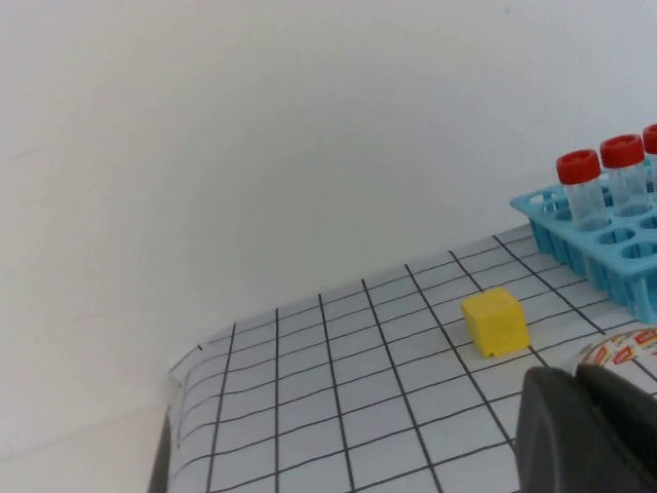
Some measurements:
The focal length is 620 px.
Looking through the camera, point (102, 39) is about 0.584 m away.
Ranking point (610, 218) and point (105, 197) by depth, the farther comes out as point (105, 197).
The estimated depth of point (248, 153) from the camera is 0.638 m.
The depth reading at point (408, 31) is 0.612 m.
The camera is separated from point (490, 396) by 0.434 m.
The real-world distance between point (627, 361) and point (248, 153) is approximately 0.396 m.
